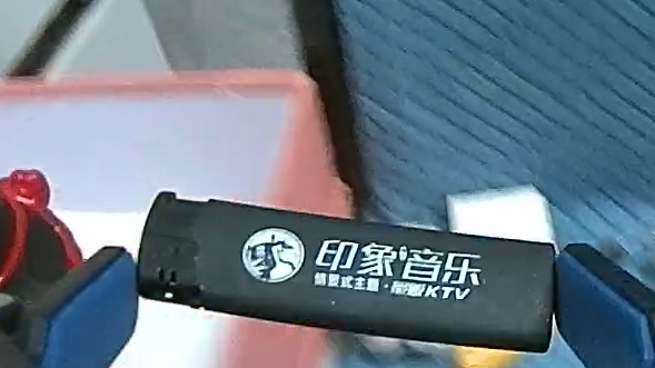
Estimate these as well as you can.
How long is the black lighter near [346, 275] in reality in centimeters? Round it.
7 centimeters
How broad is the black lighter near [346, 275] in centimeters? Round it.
2 centimeters
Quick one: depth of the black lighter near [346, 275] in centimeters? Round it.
14 centimeters
